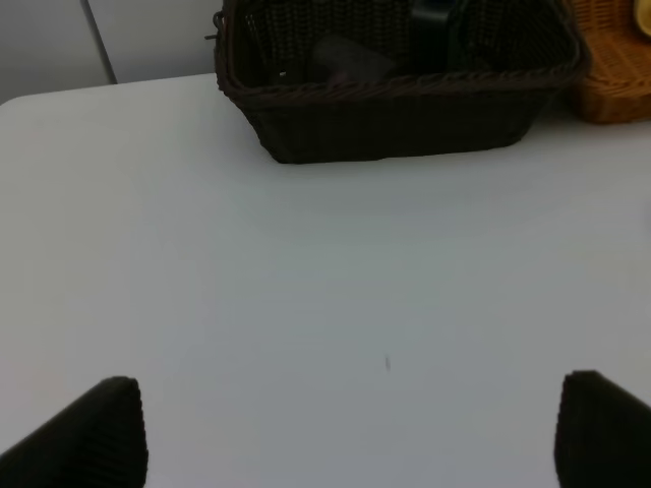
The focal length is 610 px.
Q1. how far between pixel (x=134, y=262) and pixel (x=343, y=221)
A. 1 inch
B. 2 inches
C. 7 inches
D. 3 inches
A1. C. 7 inches

Q2. Based on this photo, what's the distance between pixel (x=4, y=239) and pixel (x=581, y=179)?
A. 30 inches
B. 19 inches
A2. B. 19 inches

Q3. Need depth of pixel (x=581, y=179) from the camera.
A. 47 inches
B. 21 inches
A3. B. 21 inches

Q4. Where along the depth axis is pixel (x=576, y=148), counting from the camera?
A. 56 inches
B. 22 inches
C. 89 inches
D. 36 inches
A4. B. 22 inches

Q5. How far does pixel (x=240, y=72) lie from the point of view of this shot?
A. 4 inches
B. 21 inches
C. 45 inches
D. 9 inches
A5. B. 21 inches

Q6. how far away is pixel (x=4, y=239) from the camera in this shot
A. 34 inches
B. 20 inches
A6. B. 20 inches

